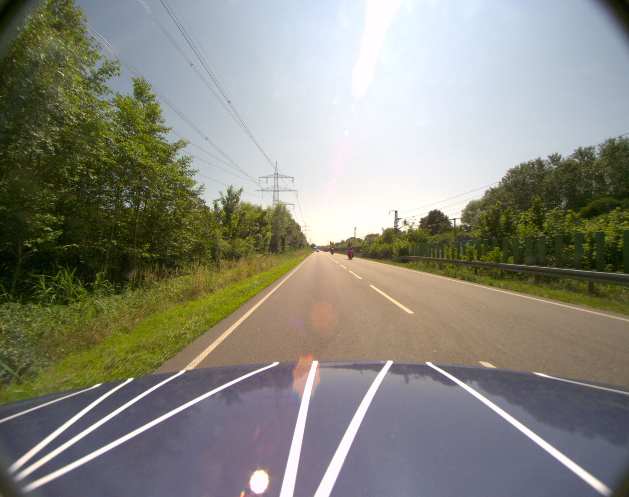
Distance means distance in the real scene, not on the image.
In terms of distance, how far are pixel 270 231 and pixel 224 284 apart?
708 inches

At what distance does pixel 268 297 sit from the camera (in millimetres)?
7929

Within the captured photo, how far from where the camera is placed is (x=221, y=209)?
2164cm

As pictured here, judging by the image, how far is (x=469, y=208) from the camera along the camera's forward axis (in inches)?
2469

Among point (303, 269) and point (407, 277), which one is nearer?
point (407, 277)

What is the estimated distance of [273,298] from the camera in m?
7.66

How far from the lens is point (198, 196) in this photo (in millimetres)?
10350

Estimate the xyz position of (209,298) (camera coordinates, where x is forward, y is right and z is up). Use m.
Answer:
(8.21, -3.94, -1.76)

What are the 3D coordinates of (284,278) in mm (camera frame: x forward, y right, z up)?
(13021, -1822, -1600)

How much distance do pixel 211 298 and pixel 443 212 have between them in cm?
8485

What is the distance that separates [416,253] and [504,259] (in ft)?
34.8

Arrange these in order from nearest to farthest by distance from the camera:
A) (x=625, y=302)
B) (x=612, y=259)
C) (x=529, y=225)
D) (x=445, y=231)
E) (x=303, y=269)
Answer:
1. (x=625, y=302)
2. (x=612, y=259)
3. (x=529, y=225)
4. (x=303, y=269)
5. (x=445, y=231)

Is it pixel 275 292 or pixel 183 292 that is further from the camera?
pixel 275 292

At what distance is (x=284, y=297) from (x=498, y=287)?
8.36 meters

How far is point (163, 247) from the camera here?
11258mm

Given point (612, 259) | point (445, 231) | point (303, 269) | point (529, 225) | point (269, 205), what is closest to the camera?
point (612, 259)

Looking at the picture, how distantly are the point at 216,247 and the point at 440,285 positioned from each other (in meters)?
14.4

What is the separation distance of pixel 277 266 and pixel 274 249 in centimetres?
1111

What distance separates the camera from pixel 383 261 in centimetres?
2437

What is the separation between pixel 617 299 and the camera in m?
7.62

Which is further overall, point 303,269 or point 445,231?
point 445,231

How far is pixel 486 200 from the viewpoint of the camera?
5940 cm

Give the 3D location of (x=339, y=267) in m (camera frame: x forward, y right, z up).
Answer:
(19.18, 2.09, -1.41)
